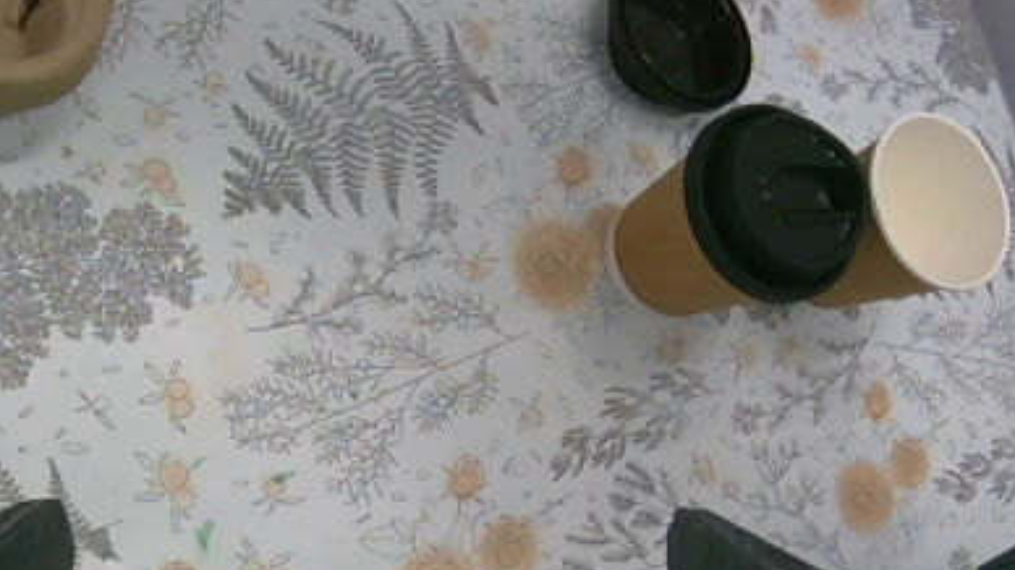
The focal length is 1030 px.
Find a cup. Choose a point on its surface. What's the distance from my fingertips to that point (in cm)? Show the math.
Where the fingertips would meet: at (365, 531), depth ≈ 14.9 cm
Cup: at (757, 220), depth ≈ 42.2 cm
Forward = object depth − fingertip depth = 42.2 − 14.9 = 27.3 cm
Right of the fingertips ≈ 15.9 cm
Down from the fingertips ≈ -9.5 cm
Distance = √(forward² + right² + down²) = √(27.3² + 15.9² + (-9.5)²) = 33.0 cm
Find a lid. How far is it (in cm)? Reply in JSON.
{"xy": [676, 19], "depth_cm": 55.1}
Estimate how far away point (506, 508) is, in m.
0.477
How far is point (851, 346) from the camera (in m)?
0.570
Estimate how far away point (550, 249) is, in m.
0.508
